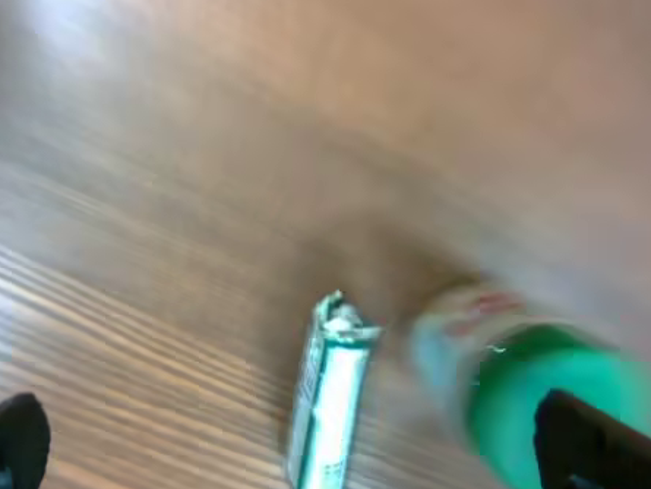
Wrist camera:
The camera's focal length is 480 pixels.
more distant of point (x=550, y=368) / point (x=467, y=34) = point (x=467, y=34)
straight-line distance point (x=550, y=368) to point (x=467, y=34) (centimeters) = 16
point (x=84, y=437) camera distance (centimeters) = 24
